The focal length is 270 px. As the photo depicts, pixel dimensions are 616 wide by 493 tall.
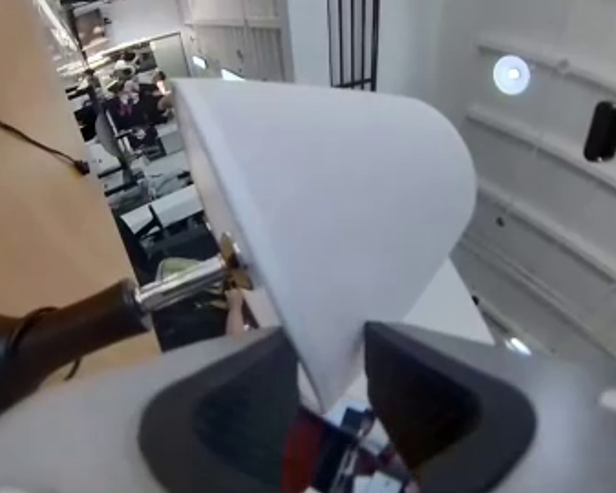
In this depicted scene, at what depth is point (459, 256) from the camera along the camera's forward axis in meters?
5.17

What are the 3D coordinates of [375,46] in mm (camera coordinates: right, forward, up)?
(798, 2637, 2334)

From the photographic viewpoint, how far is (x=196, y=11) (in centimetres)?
326.1

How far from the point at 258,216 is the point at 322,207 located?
0.03 meters

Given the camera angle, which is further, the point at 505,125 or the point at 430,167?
the point at 505,125

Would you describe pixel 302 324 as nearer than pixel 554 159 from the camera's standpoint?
Yes

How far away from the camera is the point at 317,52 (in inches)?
89.10

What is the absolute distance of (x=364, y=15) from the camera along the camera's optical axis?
7.651 ft

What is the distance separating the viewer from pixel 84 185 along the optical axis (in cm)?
47.0

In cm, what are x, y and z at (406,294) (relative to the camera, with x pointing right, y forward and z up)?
(4.8, 13.3, -2.5)

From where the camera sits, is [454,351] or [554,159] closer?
[454,351]

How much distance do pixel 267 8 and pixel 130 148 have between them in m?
1.94

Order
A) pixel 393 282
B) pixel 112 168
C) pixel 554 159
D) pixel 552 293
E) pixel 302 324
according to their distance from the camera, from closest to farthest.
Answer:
pixel 302 324 → pixel 393 282 → pixel 112 168 → pixel 554 159 → pixel 552 293

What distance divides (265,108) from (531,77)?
451.7 cm

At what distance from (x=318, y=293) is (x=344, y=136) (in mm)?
68

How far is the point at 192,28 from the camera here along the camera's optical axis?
3676 mm

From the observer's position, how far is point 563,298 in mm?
3687

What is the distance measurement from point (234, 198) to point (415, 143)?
3.79 inches

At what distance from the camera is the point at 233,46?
302.7 centimetres

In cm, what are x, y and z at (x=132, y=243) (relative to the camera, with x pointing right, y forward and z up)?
(-106.6, 154.1, -1.5)

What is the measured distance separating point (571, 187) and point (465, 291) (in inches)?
100.25

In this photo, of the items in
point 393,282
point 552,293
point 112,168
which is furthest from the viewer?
point 552,293

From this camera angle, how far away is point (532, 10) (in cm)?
205.9
